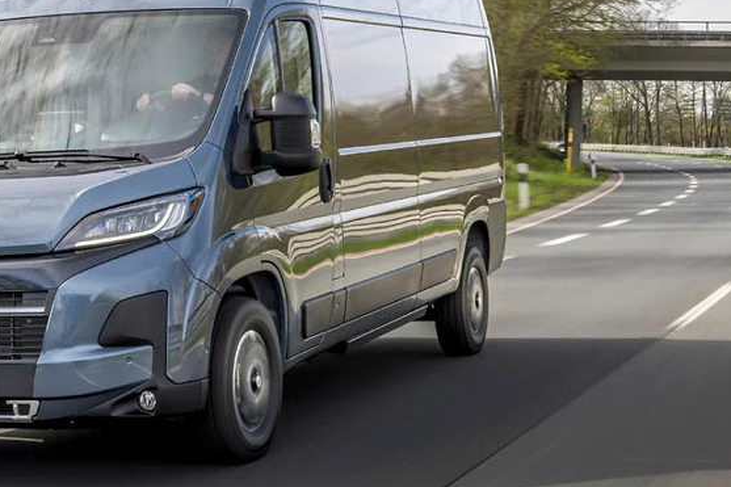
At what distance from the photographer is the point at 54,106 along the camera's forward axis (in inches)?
242

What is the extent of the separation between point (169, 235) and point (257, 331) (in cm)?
80

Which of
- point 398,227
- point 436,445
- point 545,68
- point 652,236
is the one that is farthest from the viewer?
point 545,68

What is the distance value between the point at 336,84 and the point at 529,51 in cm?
3651

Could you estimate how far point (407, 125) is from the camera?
8261mm

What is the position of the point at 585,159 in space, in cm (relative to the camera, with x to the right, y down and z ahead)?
(977, -375, 6456)

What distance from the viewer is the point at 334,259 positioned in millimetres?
7044

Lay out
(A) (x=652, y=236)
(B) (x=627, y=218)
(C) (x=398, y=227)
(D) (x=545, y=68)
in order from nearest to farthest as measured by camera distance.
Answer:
(C) (x=398, y=227) < (A) (x=652, y=236) < (B) (x=627, y=218) < (D) (x=545, y=68)

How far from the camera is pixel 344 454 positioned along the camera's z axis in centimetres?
629

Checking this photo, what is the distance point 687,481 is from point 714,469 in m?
0.26

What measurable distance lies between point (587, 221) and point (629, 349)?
1485 cm

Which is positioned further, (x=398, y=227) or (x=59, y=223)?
(x=398, y=227)

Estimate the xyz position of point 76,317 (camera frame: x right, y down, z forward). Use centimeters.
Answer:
(-109, 28, 539)

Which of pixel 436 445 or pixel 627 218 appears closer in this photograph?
pixel 436 445

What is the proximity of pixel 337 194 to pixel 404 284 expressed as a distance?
46.9 inches

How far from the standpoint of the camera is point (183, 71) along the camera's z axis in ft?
20.4

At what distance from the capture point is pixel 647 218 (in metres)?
24.9

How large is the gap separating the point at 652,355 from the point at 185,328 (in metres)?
4.44

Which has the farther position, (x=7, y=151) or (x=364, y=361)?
(x=364, y=361)

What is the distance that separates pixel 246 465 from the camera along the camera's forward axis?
608 centimetres

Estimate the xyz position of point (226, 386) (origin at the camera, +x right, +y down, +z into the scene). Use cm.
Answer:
(-57, 58, 587)

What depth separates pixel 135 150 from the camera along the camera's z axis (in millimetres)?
5897

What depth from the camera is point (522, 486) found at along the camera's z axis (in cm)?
572
